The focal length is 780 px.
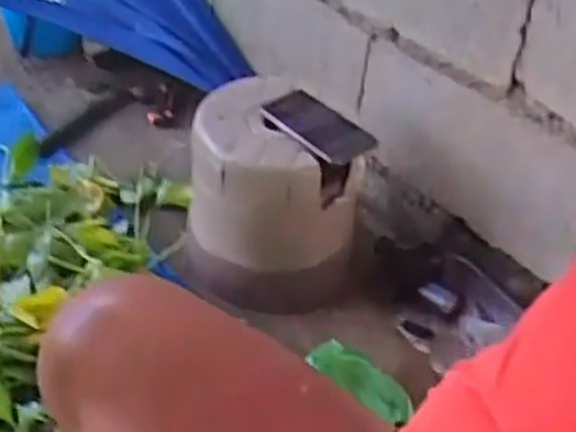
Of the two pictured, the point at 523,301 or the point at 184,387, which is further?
the point at 523,301

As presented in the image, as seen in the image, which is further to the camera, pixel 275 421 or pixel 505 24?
pixel 505 24

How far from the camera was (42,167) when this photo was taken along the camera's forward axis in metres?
1.285

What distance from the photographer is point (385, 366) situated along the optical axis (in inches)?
42.55

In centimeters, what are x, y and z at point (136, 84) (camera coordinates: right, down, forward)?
(-30.2, -26.4, 154.6)

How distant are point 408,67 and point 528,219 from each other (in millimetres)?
275

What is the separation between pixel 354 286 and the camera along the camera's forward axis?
118.5cm

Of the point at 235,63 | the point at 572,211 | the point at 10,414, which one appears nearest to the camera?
the point at 10,414

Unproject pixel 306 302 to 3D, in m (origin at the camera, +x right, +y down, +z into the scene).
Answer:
(0.026, 0.130, 1.175)

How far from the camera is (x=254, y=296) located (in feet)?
3.763

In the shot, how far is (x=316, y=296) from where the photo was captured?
3.849 feet

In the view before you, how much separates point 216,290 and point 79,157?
0.376m

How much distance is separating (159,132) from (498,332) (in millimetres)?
677

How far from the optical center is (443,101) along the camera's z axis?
3.776 feet

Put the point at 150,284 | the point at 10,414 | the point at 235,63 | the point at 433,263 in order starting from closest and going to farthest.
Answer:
1. the point at 150,284
2. the point at 10,414
3. the point at 433,263
4. the point at 235,63

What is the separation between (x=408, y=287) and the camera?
120.7 cm

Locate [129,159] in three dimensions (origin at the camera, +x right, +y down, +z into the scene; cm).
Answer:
(-28.1, -10.0, 136.8)

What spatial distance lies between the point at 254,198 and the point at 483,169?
0.346m

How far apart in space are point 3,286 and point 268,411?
1.996 feet

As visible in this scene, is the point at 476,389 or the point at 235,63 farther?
the point at 235,63

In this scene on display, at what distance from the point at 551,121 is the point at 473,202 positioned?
0.642 feet

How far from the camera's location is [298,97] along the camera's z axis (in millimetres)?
1124

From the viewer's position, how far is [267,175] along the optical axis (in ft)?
3.365
